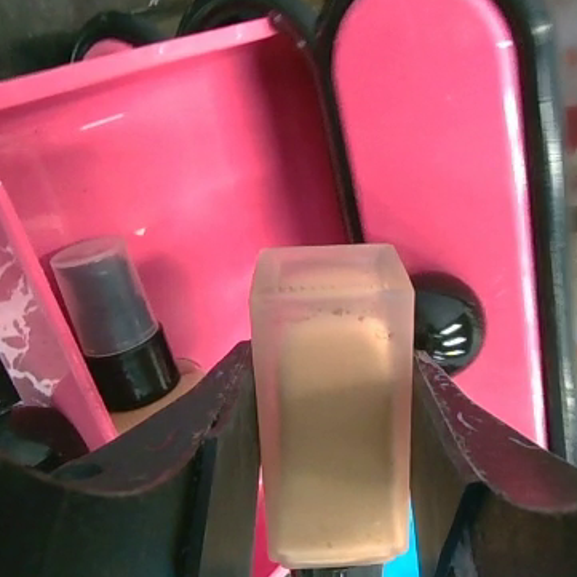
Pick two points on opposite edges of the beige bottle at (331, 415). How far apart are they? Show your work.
Actual span ~ 7.0 cm
Edges: (331, 246), (331, 566)
Apparent span = 566 - 246 = 320 px
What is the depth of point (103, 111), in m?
0.170
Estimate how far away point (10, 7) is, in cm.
21.8
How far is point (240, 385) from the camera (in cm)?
11.4
